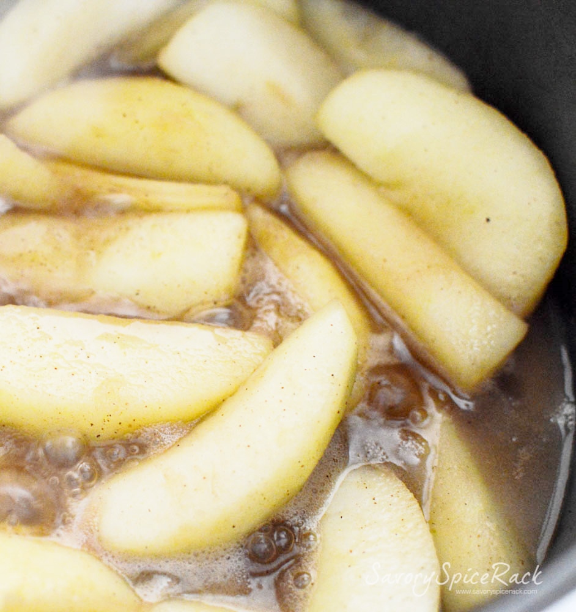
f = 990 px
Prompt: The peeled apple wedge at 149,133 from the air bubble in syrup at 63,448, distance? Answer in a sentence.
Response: The straight-line distance between the peeled apple wedge at 149,133 and the air bubble in syrup at 63,448 is 7.8 centimeters.

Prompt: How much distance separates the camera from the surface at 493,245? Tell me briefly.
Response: The surface at 493,245 sits 23.1 centimeters from the camera.

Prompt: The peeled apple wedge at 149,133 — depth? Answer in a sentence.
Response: The peeled apple wedge at 149,133 lies at roughly 23.8 centimeters from the camera.

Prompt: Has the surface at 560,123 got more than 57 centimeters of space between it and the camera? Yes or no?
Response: no

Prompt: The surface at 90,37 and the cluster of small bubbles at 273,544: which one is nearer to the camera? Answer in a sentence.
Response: Between the surface at 90,37 and the cluster of small bubbles at 273,544, the lens is nearest to the cluster of small bubbles at 273,544.

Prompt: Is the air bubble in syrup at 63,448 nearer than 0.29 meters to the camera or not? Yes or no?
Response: yes

